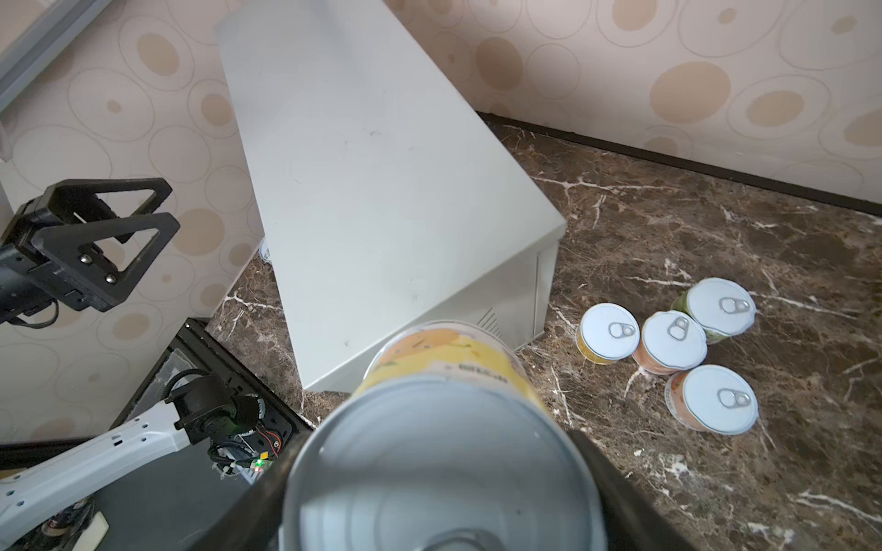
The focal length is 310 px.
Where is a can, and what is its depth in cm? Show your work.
Position in the image: (709, 395)
Edges: (707, 431), (717, 365)
Size in the image = sqrt((717 - 707)^2 + (431 - 365)^2) = 67 px
Physical size ≈ 7.8 cm
Distance = focal length * physical size / size in the image = 310 * 7.8 / 67 = 36.1 cm
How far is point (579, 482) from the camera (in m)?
0.068
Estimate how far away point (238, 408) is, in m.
0.538
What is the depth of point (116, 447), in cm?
41.7
